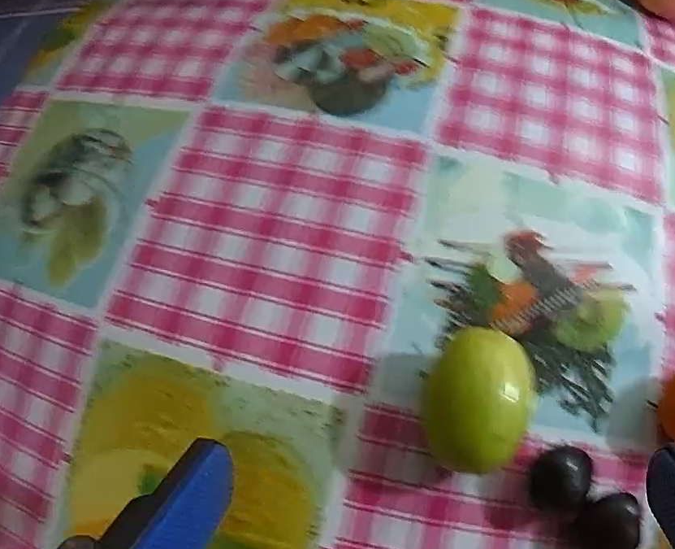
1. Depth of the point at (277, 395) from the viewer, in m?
I'd say 0.190m.
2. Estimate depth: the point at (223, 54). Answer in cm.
Around 26.6cm.
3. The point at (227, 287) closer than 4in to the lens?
No.
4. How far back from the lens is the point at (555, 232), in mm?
I'd say 209mm.
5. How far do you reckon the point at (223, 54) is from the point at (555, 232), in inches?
Best guess: 8.1in.
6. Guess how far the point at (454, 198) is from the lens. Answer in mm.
219mm, roughly.
